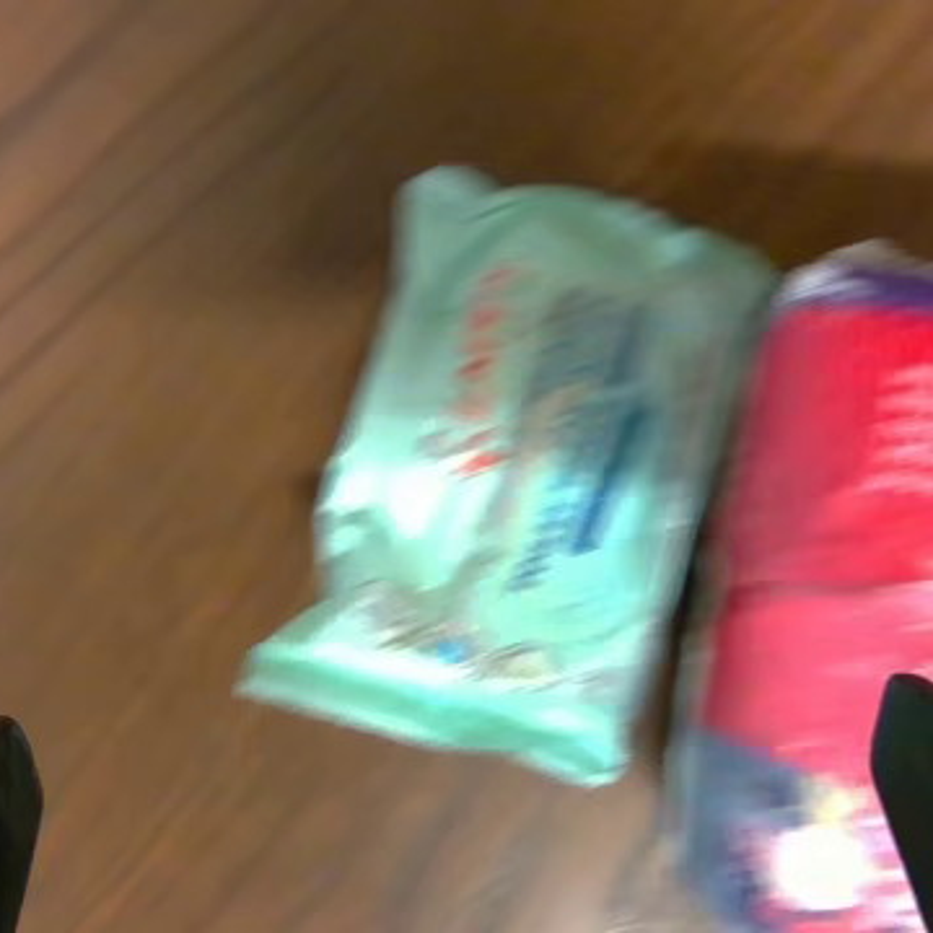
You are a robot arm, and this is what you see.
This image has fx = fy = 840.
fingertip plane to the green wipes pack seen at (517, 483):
7.8 centimetres
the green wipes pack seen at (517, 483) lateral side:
right
